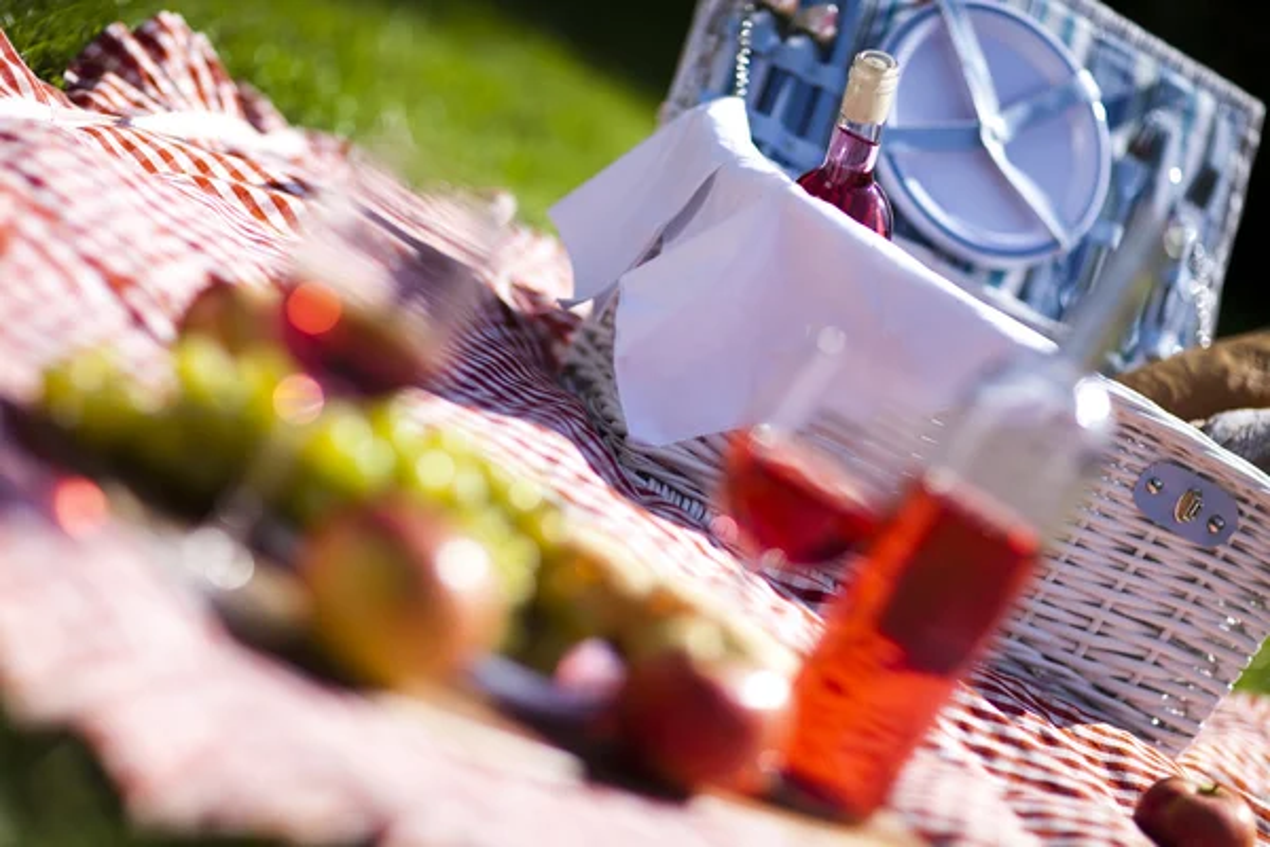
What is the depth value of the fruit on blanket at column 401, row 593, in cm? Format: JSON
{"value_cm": 87}

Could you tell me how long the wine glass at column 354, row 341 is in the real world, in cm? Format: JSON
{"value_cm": 20}

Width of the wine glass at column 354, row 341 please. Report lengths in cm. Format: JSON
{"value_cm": 7}

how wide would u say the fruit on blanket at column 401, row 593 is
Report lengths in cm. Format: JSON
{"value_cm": 8}

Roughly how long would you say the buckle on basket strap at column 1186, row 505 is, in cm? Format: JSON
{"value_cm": 6}

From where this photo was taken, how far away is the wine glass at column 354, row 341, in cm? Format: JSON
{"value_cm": 102}

